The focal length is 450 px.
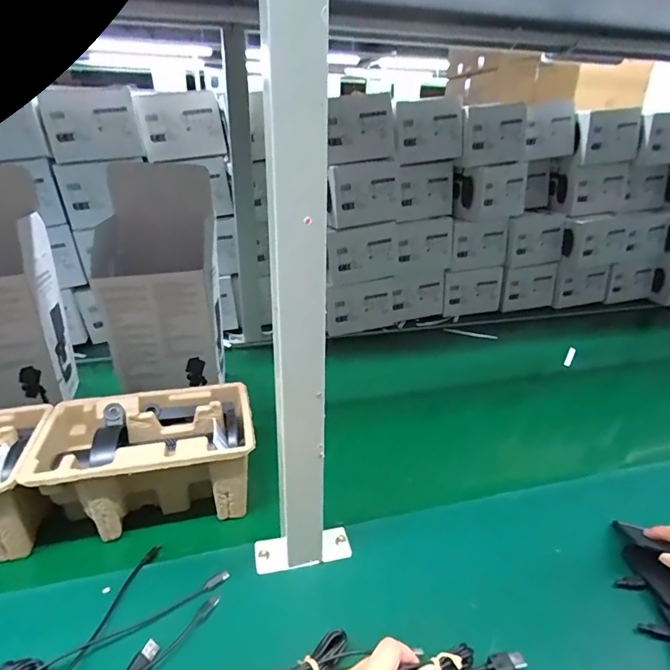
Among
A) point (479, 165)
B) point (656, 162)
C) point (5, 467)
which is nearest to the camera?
point (5, 467)

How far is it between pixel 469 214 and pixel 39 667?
3.320 ft

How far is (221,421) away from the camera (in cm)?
56.3

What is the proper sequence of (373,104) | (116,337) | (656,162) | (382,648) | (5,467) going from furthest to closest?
(656,162), (373,104), (116,337), (5,467), (382,648)

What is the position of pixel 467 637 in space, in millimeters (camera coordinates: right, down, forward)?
(121, 277, 410)

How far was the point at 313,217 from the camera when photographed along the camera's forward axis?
1.079 feet

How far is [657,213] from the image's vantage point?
111.7 centimetres

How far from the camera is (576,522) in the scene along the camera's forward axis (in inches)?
20.60

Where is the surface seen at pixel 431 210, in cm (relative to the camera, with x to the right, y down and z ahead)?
(21.6, -27.6, 99.4)

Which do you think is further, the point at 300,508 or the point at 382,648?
the point at 300,508

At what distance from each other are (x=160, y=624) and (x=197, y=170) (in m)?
0.595

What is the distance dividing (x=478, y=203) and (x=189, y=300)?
26.63 inches

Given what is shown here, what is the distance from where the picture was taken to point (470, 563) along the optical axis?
0.480m

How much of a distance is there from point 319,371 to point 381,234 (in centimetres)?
61.0

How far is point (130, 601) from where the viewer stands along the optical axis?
0.424 meters

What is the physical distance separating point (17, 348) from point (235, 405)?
1.137 feet

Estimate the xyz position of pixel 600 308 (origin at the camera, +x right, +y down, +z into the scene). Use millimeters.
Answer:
(686, -68, 1154)

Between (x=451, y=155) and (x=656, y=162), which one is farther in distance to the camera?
(x=656, y=162)

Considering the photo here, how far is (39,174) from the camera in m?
0.793

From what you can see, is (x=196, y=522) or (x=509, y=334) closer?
(x=196, y=522)

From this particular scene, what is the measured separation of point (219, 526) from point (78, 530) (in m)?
0.171

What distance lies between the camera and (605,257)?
1.113 metres

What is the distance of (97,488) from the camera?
0.462m
